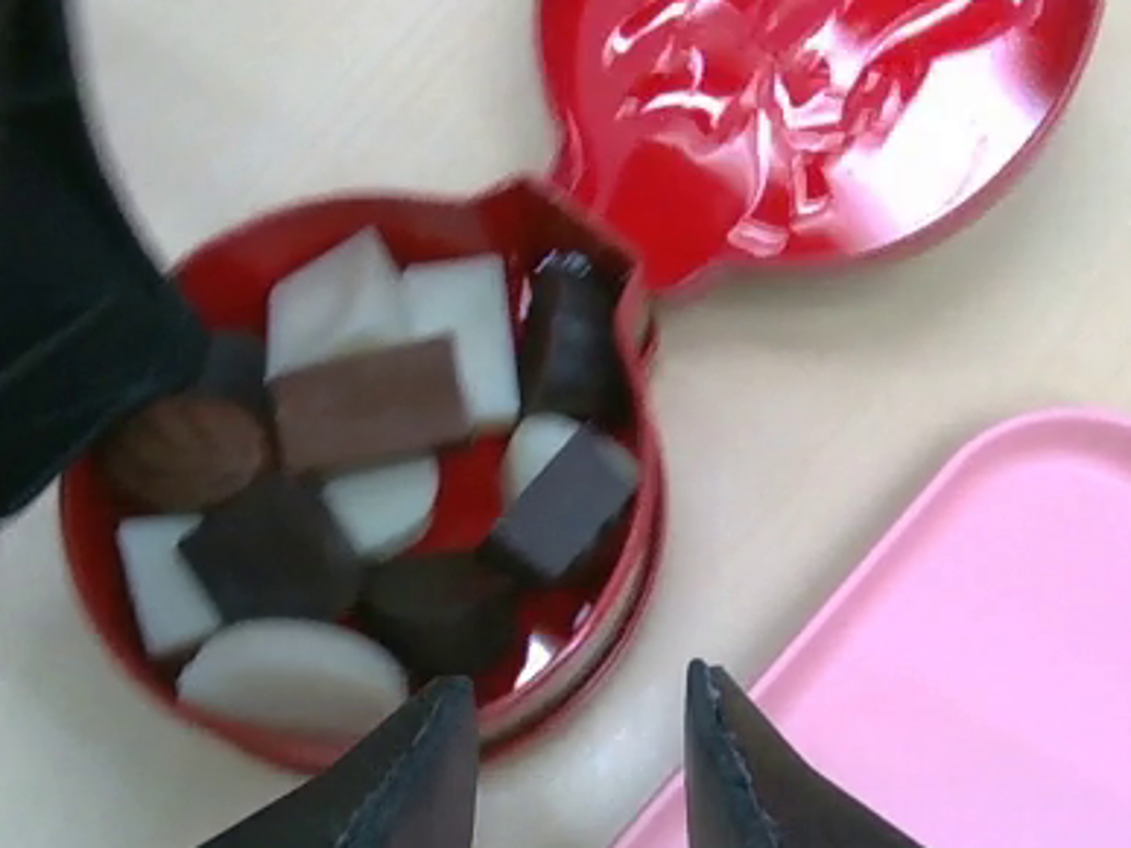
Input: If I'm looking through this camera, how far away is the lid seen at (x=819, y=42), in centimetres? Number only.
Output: 23.6
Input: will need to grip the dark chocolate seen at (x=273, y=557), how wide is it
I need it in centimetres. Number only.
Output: 2.5
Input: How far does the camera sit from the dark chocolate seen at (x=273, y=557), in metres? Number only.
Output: 0.201
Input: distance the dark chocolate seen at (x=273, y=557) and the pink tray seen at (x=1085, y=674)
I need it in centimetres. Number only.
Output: 16.0
